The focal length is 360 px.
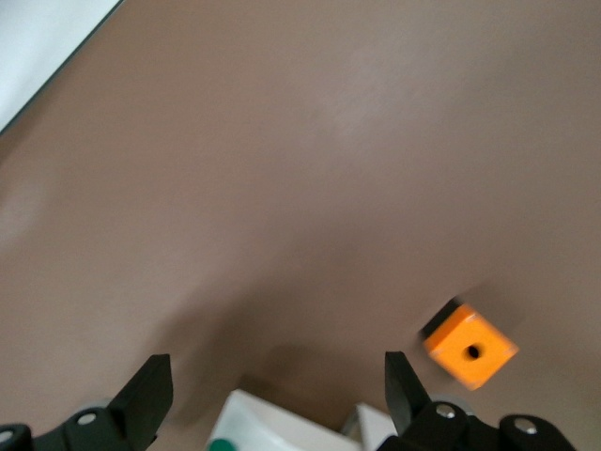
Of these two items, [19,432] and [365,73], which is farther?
[365,73]

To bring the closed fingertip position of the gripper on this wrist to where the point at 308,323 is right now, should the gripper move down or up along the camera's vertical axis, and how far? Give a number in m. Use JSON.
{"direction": "down", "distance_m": 0.082}

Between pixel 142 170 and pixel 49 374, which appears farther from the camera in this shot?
pixel 49 374

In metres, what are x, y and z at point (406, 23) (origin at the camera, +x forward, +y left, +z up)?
(0.461, -0.132, 0.261)

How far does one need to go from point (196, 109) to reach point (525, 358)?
22.98 inches

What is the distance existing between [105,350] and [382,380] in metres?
0.426

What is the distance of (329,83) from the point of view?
478 mm

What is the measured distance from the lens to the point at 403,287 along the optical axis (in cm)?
51.5

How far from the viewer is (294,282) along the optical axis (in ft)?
1.721

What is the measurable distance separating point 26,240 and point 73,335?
0.526ft

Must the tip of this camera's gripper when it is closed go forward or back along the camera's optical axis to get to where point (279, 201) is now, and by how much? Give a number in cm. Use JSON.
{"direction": "forward", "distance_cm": 34.4}

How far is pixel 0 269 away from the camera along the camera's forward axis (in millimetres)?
544

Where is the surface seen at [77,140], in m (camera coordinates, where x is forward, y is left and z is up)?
(0.510, 0.319, 0.123)

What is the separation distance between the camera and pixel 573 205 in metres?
0.482

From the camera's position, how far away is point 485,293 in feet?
1.669

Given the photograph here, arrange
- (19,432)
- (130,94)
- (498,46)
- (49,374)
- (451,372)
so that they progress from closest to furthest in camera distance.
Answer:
(19,432) < (498,46) < (130,94) < (451,372) < (49,374)

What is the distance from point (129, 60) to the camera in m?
0.489

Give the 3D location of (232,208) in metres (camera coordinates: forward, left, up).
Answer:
(0.513, 0.099, 0.027)

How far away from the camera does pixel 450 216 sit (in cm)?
49.5

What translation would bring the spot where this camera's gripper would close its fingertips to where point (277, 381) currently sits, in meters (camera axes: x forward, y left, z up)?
(0.387, 0.028, -0.176)

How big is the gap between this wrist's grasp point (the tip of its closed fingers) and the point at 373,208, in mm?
364

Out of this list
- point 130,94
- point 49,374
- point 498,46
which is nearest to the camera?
point 498,46

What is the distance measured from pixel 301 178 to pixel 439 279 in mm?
239

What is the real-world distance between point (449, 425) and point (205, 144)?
47.1 centimetres

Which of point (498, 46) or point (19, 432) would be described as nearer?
point (19, 432)

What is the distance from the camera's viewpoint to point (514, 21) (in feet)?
1.483

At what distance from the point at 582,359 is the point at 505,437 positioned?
56.1cm
